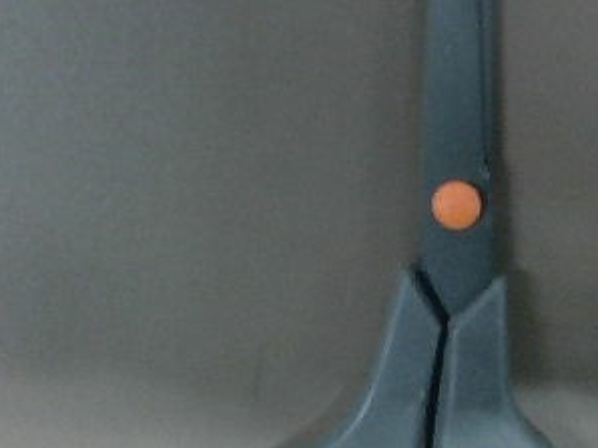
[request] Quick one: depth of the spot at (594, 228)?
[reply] About 190 mm.
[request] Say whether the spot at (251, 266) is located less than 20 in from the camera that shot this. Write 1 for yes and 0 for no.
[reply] 1
